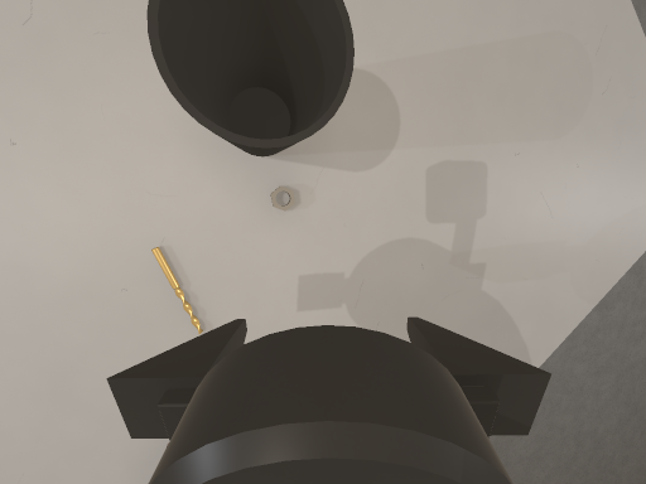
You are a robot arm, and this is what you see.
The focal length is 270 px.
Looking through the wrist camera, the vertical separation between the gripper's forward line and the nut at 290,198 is 1.7 in up.
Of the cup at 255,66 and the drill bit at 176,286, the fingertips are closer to the drill bit.
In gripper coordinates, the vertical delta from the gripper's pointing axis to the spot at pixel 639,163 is 2.4 in up.
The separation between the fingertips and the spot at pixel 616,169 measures 13.4 in.
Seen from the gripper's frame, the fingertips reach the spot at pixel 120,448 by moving 6.2 in to the left, 5.4 in down and 1.1 in forward.
